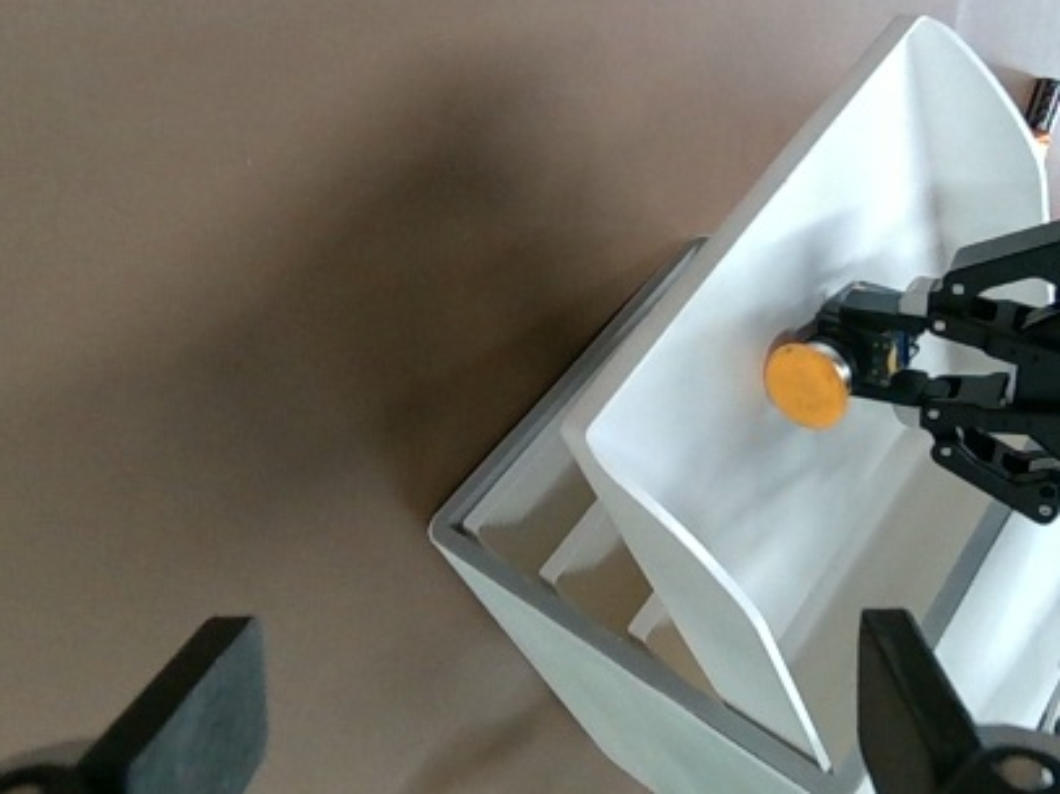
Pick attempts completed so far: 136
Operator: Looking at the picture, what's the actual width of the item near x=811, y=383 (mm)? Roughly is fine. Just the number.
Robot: 36
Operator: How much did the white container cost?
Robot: Can't tell from the photo.
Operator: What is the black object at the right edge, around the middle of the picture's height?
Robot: It is a jointed black robot gripper.
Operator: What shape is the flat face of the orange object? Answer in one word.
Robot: Round
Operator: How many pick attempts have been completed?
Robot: 136 pick attempts
